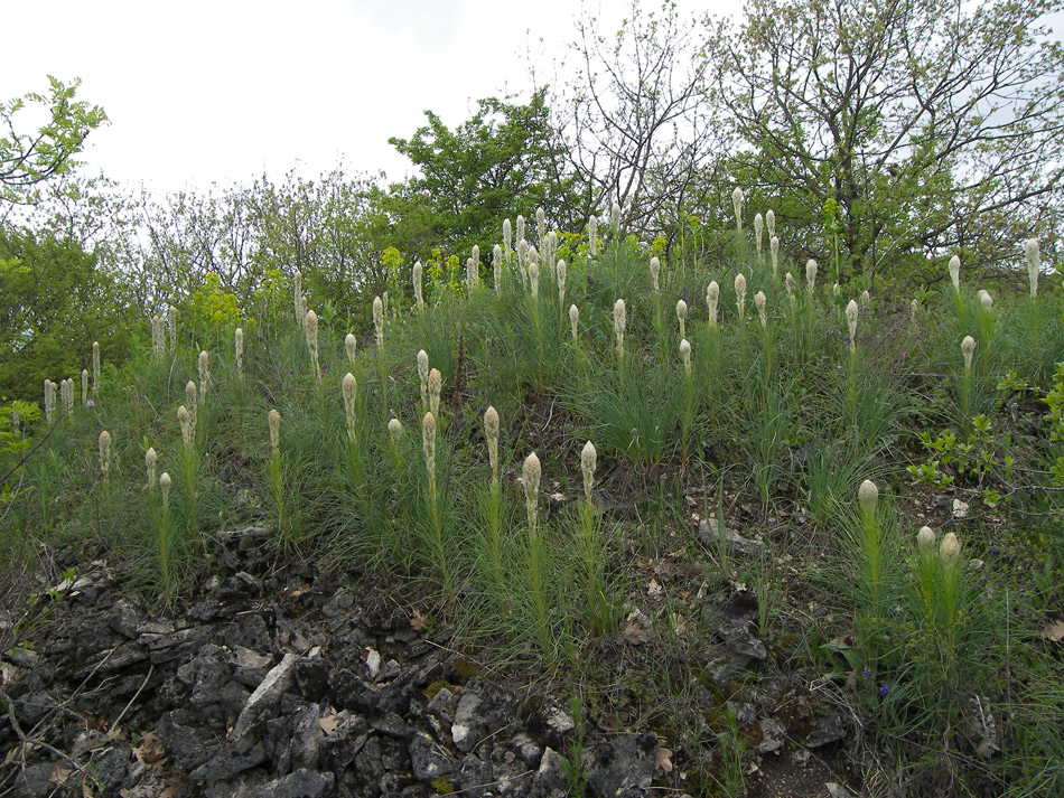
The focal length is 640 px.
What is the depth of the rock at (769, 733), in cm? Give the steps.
Edge pixels: (767, 717), (767, 752)
True span ≈ 16.2 cm
Span in pixels = 752 - 717 = 35 px
Depth = focal length × true span / span in pixels = 640 × 16.2 / 35 = 296.2 cm
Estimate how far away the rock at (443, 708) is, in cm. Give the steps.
Edge pixels: (429, 702), (454, 718)
True span ≈ 14.5 cm
Span in pixels = √((454 - 429)² + (718 - 702)²) = 30 px
Depth = focal length × true span / span in pixels = 640 × 14.5 / 30 = 309.3 cm
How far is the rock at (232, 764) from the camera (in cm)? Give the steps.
Edge pixels: (191, 780), (263, 745)
True span ≈ 36.9 cm
Span in pixels = √((263 - 191)² + (780 - 745)²) = 80 px
Depth = focal length × true span / span in pixels = 640 × 36.9 / 80 = 295.2 cm
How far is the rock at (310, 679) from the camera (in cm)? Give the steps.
Edge pixels: (313, 658), (313, 701)
True span ≈ 21.9 cm
Span in pixels = 701 - 658 = 43 px
Depth = focal length × true span / span in pixels = 640 × 21.9 / 43 = 326.0 cm
